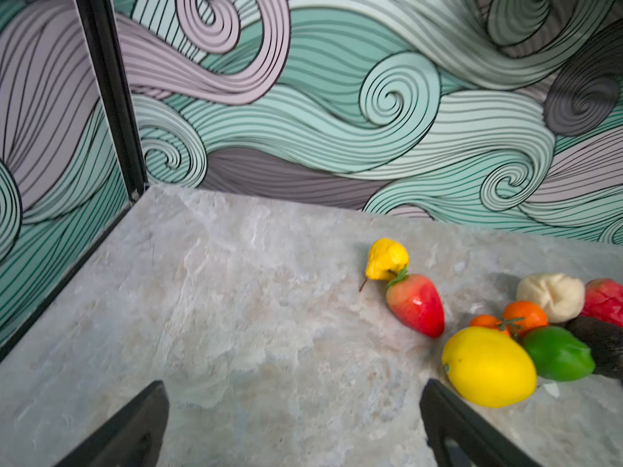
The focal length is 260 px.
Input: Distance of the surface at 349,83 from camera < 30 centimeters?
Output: Nope
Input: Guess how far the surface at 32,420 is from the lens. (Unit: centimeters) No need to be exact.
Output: 19 centimeters
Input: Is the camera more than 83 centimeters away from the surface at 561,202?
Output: Nope
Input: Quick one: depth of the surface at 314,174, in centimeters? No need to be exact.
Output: 52 centimeters
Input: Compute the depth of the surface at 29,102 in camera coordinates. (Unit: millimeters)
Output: 276 millimeters
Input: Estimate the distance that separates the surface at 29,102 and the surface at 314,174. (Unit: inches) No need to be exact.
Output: 16 inches
